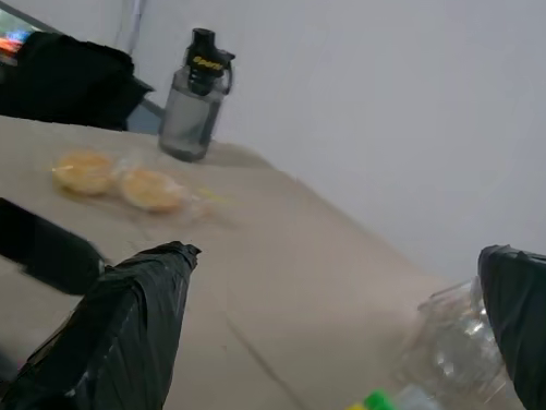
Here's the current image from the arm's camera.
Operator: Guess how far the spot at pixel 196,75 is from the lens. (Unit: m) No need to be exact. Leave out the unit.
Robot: 0.65
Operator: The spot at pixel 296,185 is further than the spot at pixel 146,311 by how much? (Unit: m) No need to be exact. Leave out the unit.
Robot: 0.72
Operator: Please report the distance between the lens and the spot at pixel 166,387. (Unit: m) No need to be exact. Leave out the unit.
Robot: 0.08
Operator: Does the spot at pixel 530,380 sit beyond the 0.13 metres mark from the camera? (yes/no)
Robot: no
